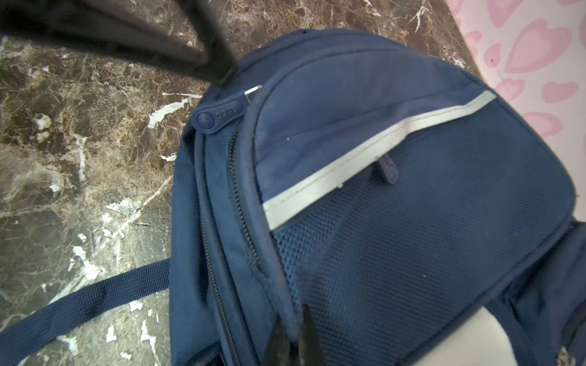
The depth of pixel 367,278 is 0.10 metres.
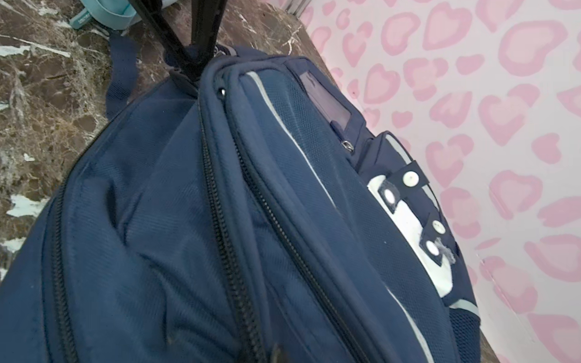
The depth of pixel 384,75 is 0.60 metres.
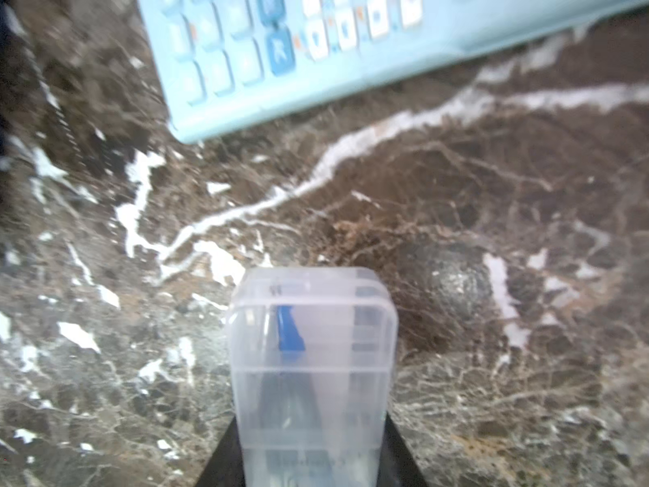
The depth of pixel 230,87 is 0.09 metres.
